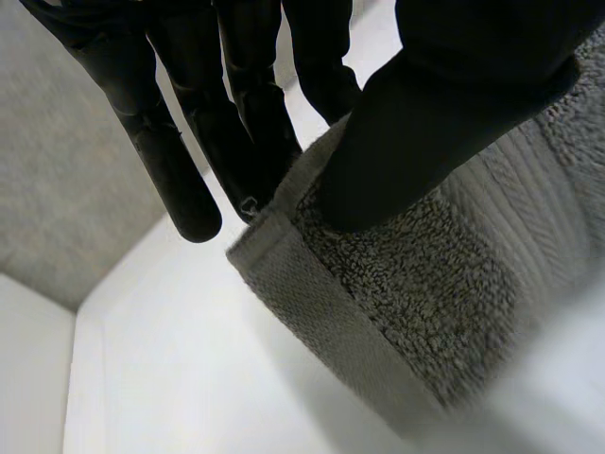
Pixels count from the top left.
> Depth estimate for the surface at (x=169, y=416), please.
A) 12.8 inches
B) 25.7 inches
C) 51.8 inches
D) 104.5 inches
A
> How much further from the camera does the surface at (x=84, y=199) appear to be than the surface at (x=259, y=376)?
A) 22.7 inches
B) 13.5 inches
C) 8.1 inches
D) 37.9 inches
B
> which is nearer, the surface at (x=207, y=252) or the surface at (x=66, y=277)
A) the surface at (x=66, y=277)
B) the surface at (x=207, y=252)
B
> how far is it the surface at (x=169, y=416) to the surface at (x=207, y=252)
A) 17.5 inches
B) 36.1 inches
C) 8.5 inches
C
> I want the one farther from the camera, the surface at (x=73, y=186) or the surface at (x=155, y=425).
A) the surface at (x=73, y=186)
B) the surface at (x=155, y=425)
A
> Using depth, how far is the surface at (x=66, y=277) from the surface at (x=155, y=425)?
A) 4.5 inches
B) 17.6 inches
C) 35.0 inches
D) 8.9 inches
B
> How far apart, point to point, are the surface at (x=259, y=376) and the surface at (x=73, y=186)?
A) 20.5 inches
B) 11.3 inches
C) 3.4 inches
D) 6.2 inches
A
